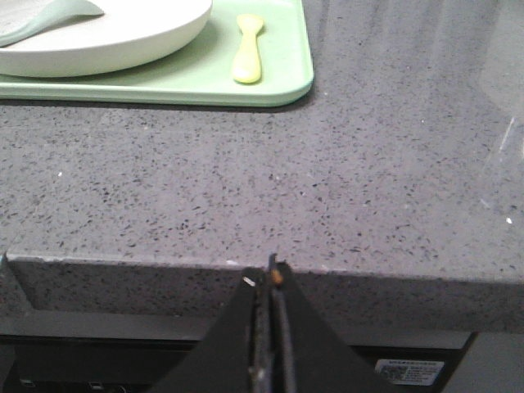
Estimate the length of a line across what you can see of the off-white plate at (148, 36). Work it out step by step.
Real span ≈ 15.7 cm
Opposite edges: (19, 41), (200, 31)
Span in the image = √((200 − 19)² + (41 − 31)²) = 181 px
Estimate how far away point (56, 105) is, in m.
0.272
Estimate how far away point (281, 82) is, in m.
0.300
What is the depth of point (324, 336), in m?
0.077
